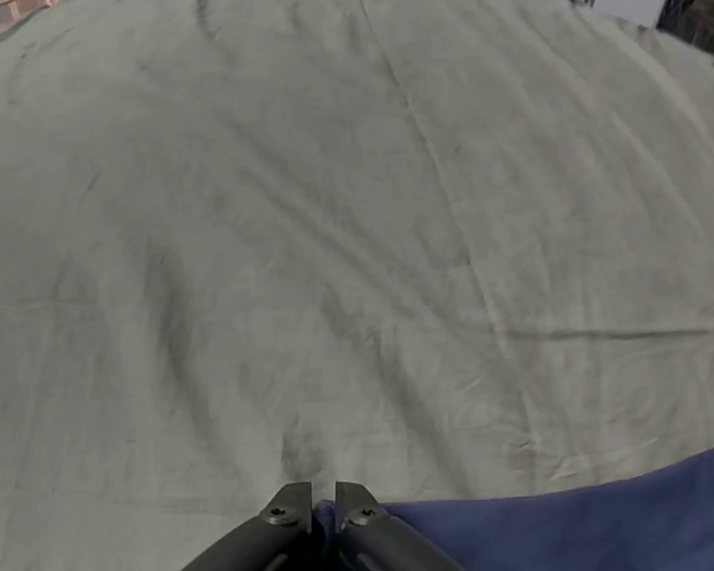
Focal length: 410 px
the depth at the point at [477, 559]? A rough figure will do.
That's 10 cm.
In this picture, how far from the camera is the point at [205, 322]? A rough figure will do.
Around 16 cm.
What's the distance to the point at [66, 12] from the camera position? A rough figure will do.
Estimated at 49 cm.
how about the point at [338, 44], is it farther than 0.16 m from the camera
yes
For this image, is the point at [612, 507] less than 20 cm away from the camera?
yes
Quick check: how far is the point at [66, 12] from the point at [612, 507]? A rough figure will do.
approx 88 cm
